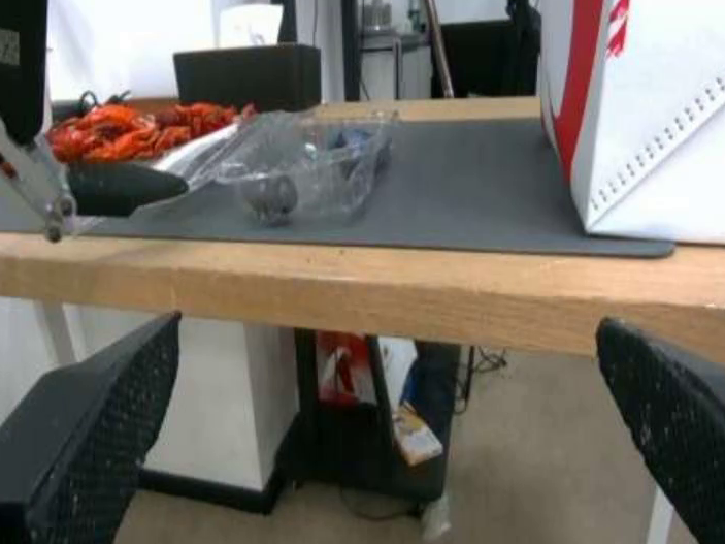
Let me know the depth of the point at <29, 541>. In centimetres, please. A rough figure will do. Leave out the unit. 7
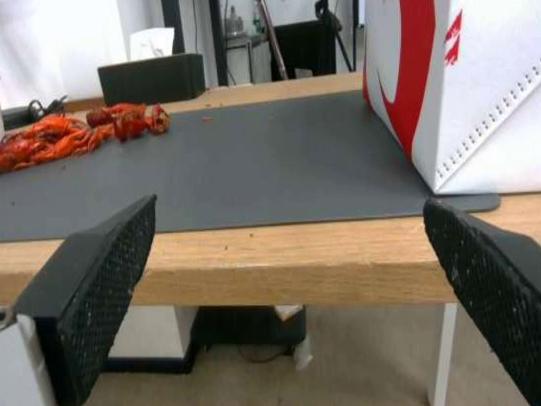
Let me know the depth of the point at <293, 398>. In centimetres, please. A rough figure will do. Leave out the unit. 104
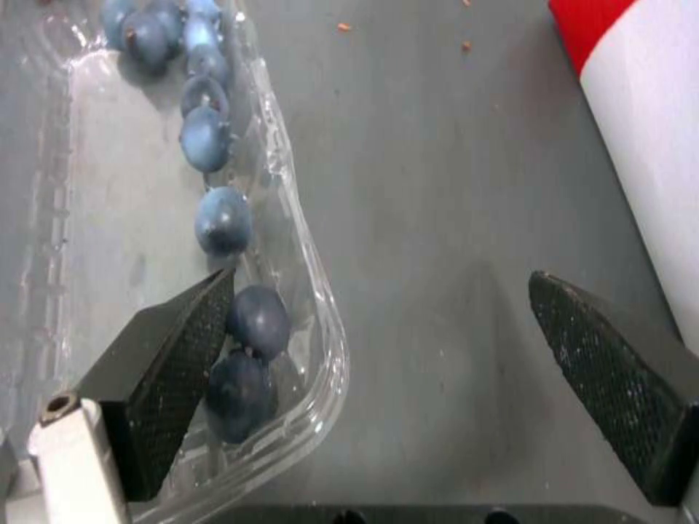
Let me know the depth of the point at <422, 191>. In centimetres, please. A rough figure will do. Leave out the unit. 16
